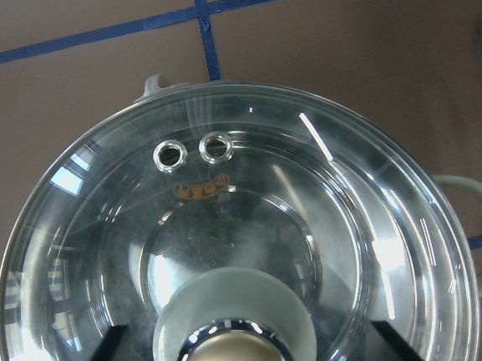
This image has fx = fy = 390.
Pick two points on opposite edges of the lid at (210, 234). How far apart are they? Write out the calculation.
Actual span ~ 21.8 cm
Opposite edges: (11, 236), (462, 233)
Span in the image = sqrt((462 - 11)**2 + (236 - 233)**2) = 451 px
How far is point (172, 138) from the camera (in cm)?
21.2
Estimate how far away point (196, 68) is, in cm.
32.0
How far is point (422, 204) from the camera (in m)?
0.19
